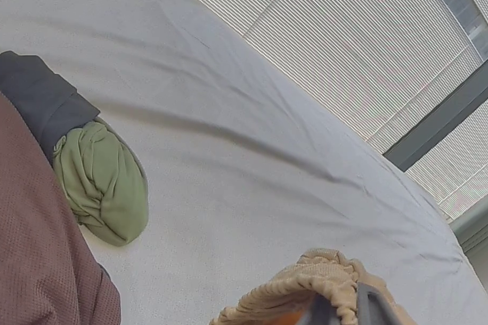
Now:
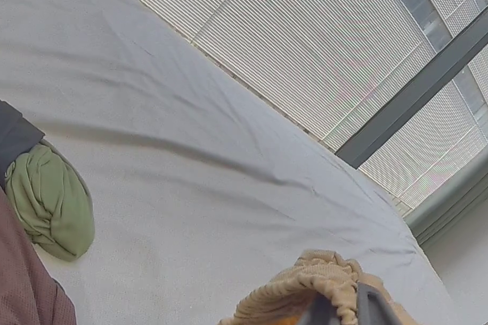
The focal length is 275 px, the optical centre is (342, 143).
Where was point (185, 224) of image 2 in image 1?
[242, 215]
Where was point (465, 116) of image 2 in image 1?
out of view
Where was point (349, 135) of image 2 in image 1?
[394, 141]
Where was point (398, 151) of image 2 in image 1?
[443, 158]
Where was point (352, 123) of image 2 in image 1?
[398, 128]
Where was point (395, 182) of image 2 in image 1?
[437, 190]
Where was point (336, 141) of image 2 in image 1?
[379, 146]
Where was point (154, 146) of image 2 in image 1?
[210, 134]
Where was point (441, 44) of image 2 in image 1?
[487, 50]
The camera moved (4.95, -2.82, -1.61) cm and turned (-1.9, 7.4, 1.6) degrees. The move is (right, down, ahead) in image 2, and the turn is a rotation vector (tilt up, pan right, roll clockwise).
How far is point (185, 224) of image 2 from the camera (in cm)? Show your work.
In image 1: (242, 215)
Lens distortion: too large to triangulate
Depth by eye ~ 38.2 cm
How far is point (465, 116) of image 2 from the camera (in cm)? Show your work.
In image 1: out of view, so can't triangulate
Depth by eye ~ 170.5 cm
